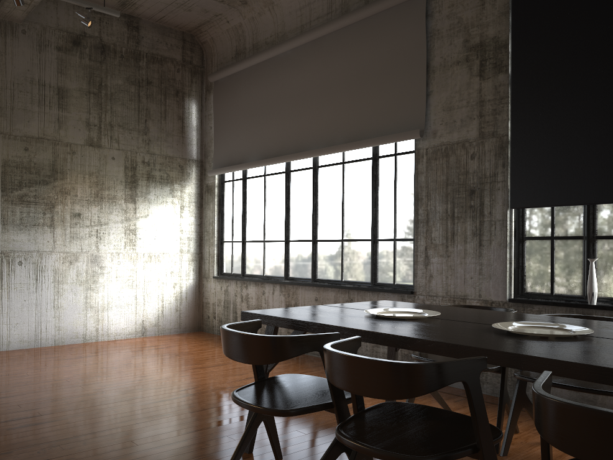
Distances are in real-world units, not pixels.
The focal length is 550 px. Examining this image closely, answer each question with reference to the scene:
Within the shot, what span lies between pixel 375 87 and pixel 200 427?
4473 mm

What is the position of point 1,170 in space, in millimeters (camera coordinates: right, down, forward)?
(-4271, -830, 7726)

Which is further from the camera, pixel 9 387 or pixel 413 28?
pixel 413 28

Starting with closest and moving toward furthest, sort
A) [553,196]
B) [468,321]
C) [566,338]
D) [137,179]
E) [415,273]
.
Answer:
[566,338], [468,321], [553,196], [415,273], [137,179]

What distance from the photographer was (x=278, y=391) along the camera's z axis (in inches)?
131

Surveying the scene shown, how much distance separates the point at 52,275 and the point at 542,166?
6774 millimetres

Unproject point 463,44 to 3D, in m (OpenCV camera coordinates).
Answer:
(1.68, -1.98, 5.97)

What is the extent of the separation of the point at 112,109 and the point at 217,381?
5023 millimetres

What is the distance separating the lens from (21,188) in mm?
7886

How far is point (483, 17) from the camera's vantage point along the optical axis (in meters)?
5.80

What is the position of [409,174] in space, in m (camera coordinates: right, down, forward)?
(1.22, -0.65, 6.57)

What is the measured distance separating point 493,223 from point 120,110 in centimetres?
616

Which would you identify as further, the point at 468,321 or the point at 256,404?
the point at 468,321

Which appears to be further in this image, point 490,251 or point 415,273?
point 415,273

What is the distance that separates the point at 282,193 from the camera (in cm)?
835

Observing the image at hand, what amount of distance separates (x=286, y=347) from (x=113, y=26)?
7.68 meters

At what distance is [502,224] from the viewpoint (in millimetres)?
5546

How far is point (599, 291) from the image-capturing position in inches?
194

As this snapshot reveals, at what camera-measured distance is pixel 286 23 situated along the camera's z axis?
8.24m

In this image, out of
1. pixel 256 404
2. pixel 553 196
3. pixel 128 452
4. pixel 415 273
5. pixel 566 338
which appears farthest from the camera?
pixel 415 273

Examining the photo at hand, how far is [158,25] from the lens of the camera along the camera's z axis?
9379mm

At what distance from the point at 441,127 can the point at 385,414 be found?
4.04m

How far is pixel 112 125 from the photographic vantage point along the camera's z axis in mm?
8796
